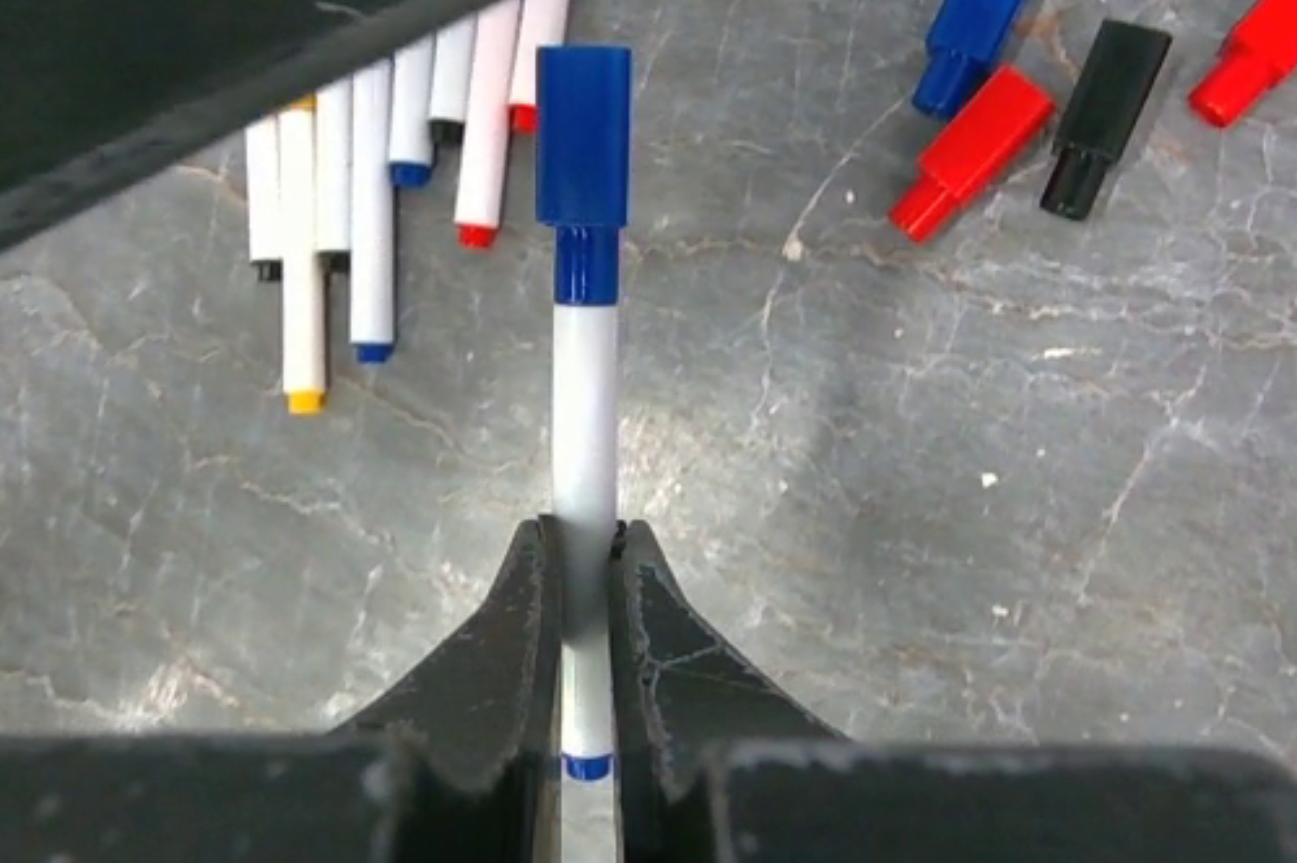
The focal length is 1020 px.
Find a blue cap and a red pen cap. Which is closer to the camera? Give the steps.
Blue cap: at (583, 144), depth ≈ 13.0 cm
Red pen cap: at (1009, 110), depth ≈ 18.2 cm
Comparison: 13.0 < 18.2
Answer: blue cap
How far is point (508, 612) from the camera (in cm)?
10.5
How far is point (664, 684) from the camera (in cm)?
8.7
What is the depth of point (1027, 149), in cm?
19.3
